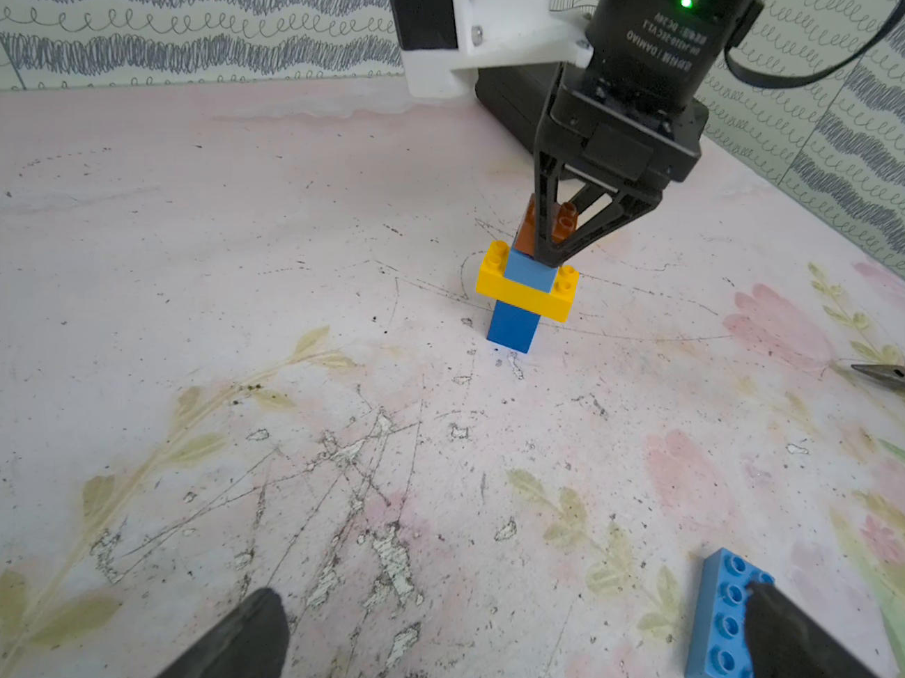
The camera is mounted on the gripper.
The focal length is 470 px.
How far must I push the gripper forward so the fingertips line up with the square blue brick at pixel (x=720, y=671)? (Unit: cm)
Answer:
7.0 centimeters
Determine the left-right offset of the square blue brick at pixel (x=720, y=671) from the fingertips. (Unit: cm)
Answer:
right: 9.7 centimeters
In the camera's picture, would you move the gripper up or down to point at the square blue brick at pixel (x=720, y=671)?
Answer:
down
